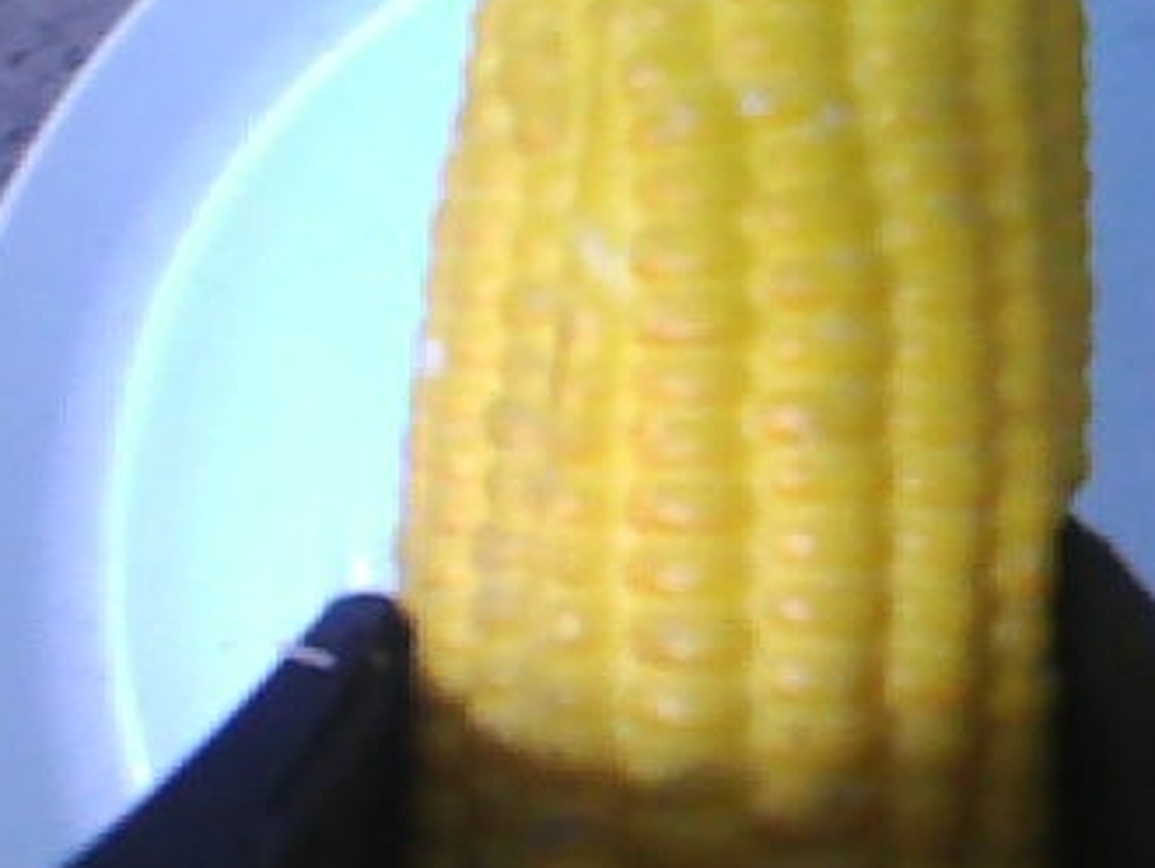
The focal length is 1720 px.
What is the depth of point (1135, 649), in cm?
9.2
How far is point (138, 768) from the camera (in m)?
0.20
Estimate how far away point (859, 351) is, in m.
0.09
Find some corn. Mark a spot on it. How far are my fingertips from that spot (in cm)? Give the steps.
Where the fingertips would meet: at (747, 715), depth ~ 11.7 cm
Corn: at (750, 414), depth ~ 9.2 cm
Ahead = object depth - fingertip depth = 9.2 - 11.7 = -2.5 cm
Right of the fingertips ~ 0.0 cm
Down from the fingertips ~ -2.3 cm
Total distance = sqrt(ahead**2 + right**2 + down**2) = sqrt((-2.5)**2 + 0.0**2 + (-2.3)**2) = 3.4 cm
